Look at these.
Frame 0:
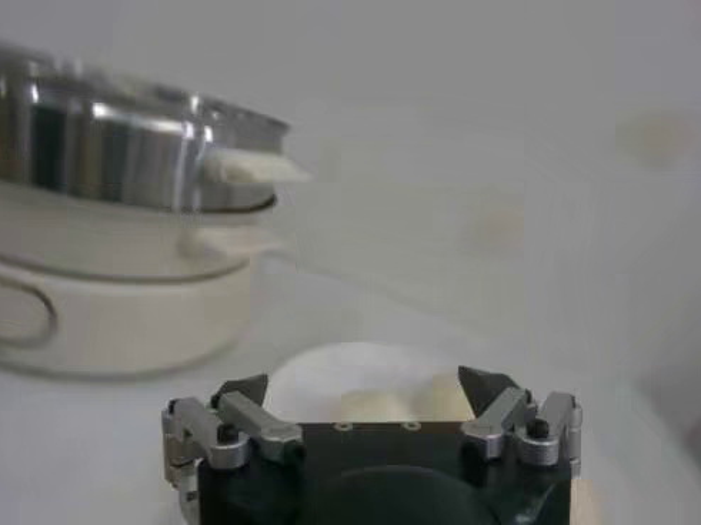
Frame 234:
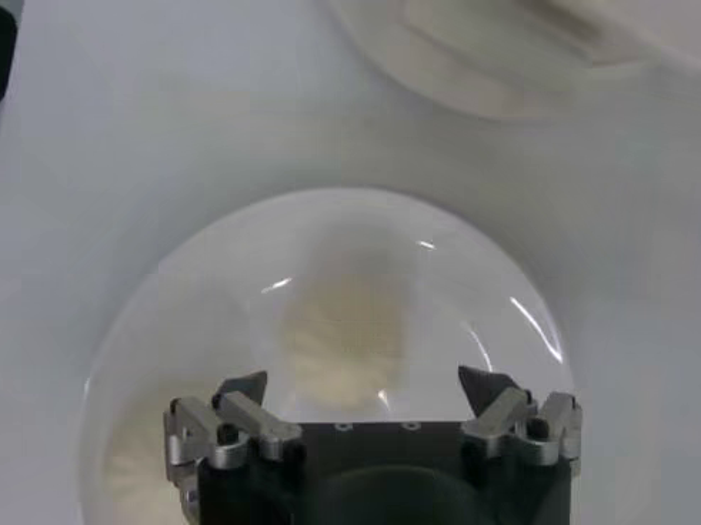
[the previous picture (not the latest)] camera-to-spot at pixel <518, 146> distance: 618 mm.
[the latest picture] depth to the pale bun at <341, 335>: 301 mm.
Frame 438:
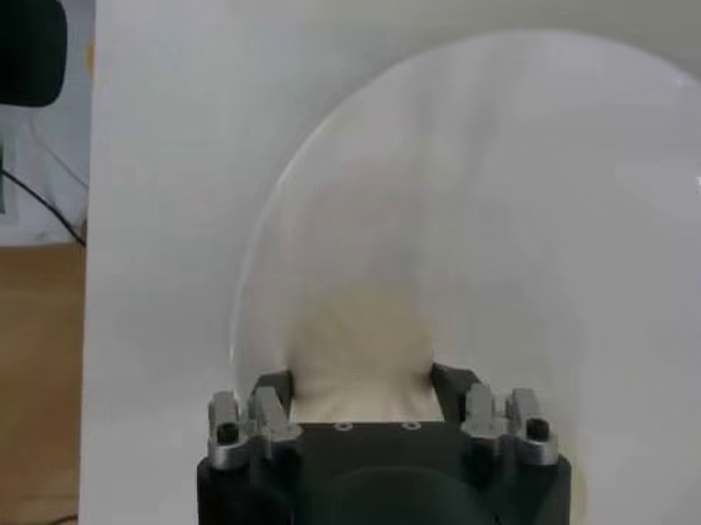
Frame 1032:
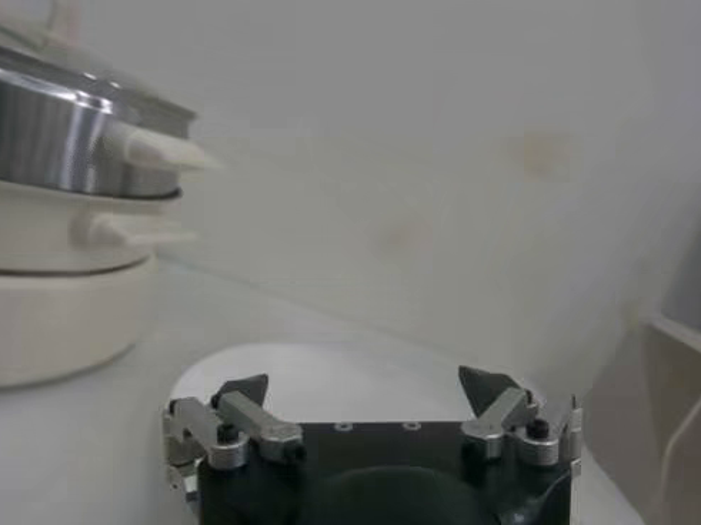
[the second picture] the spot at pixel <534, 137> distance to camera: 334 mm.
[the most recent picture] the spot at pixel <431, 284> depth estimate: 706 mm.
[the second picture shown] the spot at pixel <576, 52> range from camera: 187 mm.
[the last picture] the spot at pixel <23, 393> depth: 326 mm.
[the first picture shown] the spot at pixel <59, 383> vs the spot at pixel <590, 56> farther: The spot at pixel <590, 56>.
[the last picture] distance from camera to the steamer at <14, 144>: 270 mm.
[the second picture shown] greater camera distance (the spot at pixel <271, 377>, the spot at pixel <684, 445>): The spot at pixel <684, 445>.
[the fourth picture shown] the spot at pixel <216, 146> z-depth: 677 mm.
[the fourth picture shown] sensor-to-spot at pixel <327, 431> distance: 163 mm.
